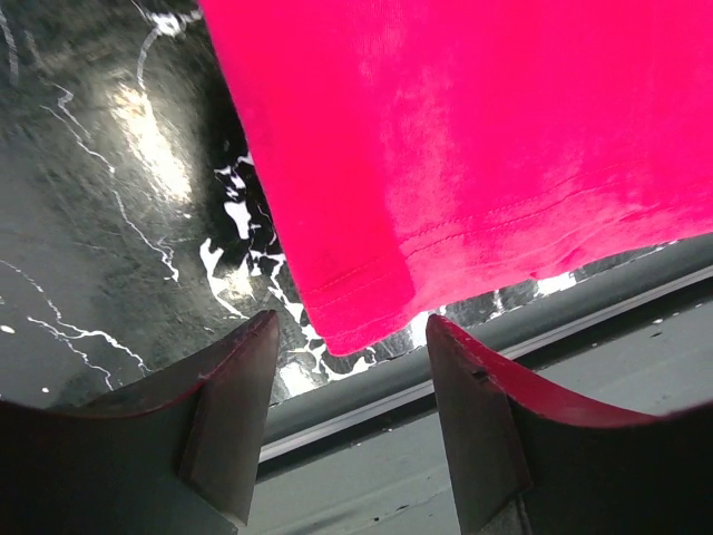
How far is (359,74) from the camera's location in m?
0.131

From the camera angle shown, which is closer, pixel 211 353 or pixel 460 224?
pixel 211 353

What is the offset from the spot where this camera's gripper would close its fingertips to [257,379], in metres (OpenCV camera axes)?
(-0.026, 0.011, -0.027)

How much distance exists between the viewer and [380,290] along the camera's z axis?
0.526 ft

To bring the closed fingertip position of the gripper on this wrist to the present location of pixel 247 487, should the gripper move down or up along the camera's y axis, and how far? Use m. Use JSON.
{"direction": "down", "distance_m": 0.038}

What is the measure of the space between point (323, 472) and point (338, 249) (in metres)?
0.133

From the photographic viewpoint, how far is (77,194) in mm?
137

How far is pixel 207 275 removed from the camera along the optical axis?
160 mm

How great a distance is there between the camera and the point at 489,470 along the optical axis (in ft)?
0.281

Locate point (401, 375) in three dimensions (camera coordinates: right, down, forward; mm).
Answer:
(21, 50, 208)

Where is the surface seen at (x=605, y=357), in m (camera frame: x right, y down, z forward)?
(0.129, 0.045, 0.224)

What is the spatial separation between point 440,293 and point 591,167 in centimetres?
7.3

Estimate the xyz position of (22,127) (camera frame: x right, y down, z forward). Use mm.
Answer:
(-98, -42, 126)

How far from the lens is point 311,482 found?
225mm

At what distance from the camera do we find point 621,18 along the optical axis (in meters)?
0.139

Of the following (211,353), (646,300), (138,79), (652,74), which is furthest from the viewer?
(646,300)

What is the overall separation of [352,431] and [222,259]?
115mm

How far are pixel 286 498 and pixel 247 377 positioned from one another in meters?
0.150

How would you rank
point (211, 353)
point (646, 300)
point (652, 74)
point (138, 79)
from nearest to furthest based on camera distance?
point (211, 353)
point (138, 79)
point (652, 74)
point (646, 300)

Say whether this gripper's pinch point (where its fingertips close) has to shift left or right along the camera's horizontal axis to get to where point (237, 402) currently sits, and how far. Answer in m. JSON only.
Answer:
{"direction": "left", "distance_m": 0.026}

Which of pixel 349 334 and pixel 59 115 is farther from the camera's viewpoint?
pixel 349 334

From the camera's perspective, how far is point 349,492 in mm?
234

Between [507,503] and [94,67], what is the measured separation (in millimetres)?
149

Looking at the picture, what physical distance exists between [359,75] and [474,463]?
111mm

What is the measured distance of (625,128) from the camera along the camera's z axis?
156 mm

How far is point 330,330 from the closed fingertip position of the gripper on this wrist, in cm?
1.7
